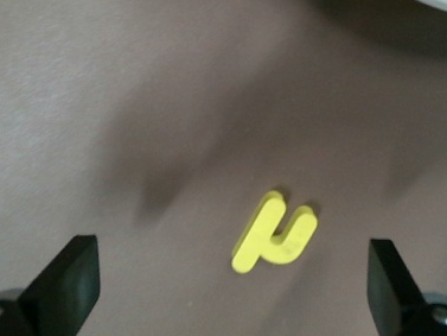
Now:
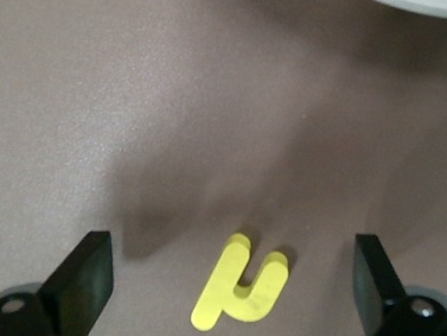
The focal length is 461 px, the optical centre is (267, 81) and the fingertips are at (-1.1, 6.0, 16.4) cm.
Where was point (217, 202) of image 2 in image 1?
[256, 164]
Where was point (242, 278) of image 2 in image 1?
[277, 228]
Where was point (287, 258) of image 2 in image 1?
[315, 210]
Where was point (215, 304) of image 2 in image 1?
[253, 250]
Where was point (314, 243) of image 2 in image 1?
[337, 200]
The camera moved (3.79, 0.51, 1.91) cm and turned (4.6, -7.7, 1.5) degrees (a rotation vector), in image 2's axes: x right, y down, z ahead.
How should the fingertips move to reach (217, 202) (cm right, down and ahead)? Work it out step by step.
Same point in image 1: (256, 164)
Lens distortion: small
Corrected for the turn = (256, 164) rotated by (-4.6, 7.7, -1.5) degrees = (321, 203)
Shift in x = 321 - 217 = 104 px
Pixels from centre = 321 - 267 = 54 px
Depth = (focal length × move right - pixels from centre × move ahead) / shift = (461 × 3.79 - 54 × 1.91) / 104 = (1747.19 - 103.14) / 104 = 1644.05 / 104 = 15.8 cm
Right of the camera = (x - centre x) × depth / focal length = (217 - 267) × 15.8 / 461 = -1.7 cm
Down from the camera = (y - centre y) × depth / focal length = (202 - 81) × 15.8 / 461 = 4.1 cm
Offset = (right, down, depth) - fingertips = (-1.7, 4.1, 15.8) - (-1.1, 6.0, 16.4) = (-0.6, -1.9, -0.6) cm
Would the fingertips close on that exact spot? no
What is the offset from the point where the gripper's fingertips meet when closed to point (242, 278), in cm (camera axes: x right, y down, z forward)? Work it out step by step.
Same point in image 1: (277, 228)
Lens distortion: small
Corrected for the turn = (277, 228) rotated by (-4.6, 7.7, -1.5) degrees = (345, 271)
Shift in x = 345 - 242 = 103 px
Pixels from centre = 345 - 267 = 78 px
Depth = (focal length × move right - pixels from centre × move ahead) / shift = (461 × 3.79 - 78 × 1.91) / 103 = (1747.19 - 148.98) / 103 = 1598.21 / 103 = 15.5 cm
Right of the camera = (x - centre x) × depth / focal length = (242 - 267) × 15.5 / 461 = -0.8 cm
Down from the camera = (y - centre y) × depth / focal length = (278 - 81) × 15.5 / 461 = 6.6 cm
Offset = (right, down, depth) - fingertips = (-0.8, 6.6, 15.5) - (-1.1, 6.0, 16.4) = (0.3, 0.6, -0.9) cm
Would the fingertips close on that exact spot? yes
